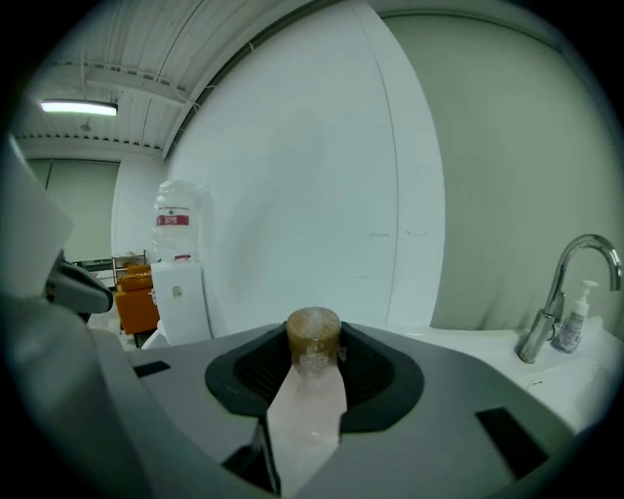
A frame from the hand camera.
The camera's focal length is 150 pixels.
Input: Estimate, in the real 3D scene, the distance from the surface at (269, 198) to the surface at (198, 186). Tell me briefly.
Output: Estimated: 68 centimetres.
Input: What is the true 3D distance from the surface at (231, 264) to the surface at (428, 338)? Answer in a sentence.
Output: The distance is about 70 centimetres.
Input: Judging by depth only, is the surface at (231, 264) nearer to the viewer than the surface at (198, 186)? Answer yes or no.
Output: yes
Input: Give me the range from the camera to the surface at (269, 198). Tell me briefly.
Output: About 44 centimetres.
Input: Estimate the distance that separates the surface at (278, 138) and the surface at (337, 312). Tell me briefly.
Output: Straight line: 56 centimetres.
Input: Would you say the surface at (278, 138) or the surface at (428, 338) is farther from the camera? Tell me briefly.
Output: Farther: the surface at (278, 138)
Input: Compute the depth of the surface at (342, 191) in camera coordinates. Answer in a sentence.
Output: I'd say 32 centimetres.
